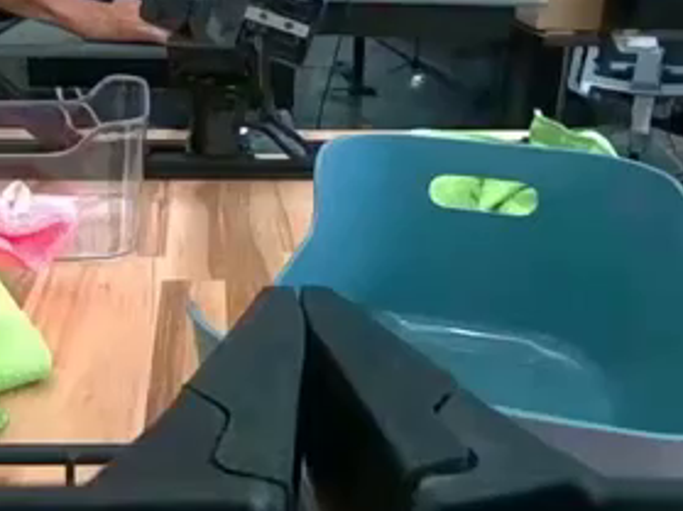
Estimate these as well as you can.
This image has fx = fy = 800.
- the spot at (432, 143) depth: 481 mm
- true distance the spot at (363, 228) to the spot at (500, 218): 80 mm
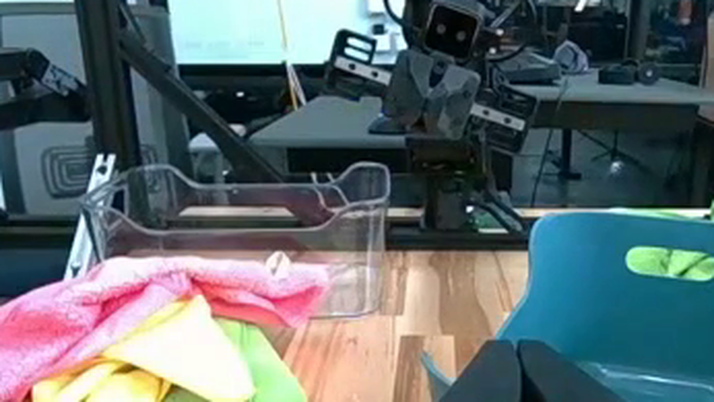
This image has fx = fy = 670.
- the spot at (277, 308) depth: 540 mm
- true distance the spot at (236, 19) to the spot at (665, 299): 3255 mm
